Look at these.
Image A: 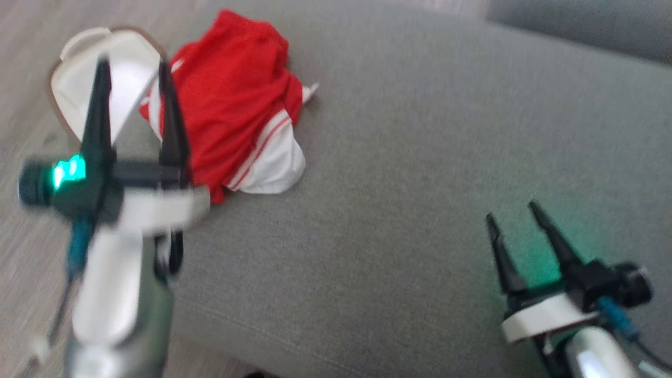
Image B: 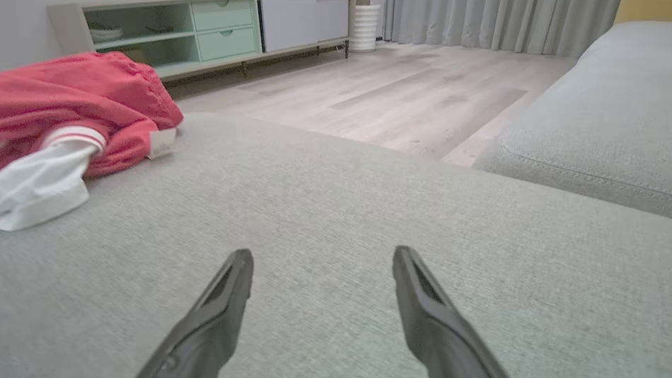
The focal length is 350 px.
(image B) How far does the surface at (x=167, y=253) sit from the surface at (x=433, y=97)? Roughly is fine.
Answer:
191 centimeters
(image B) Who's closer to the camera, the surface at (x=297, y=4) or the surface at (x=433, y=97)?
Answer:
The surface at (x=433, y=97) is in front.
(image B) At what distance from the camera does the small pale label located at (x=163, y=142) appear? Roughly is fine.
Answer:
The depth is 34 centimeters.
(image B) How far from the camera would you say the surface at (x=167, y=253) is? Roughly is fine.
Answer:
Roughly 21 centimeters from the viewpoint.
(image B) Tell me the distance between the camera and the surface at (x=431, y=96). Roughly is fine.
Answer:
Close to 194 centimeters.
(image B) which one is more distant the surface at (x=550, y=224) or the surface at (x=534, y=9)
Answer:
The surface at (x=534, y=9) is more distant.
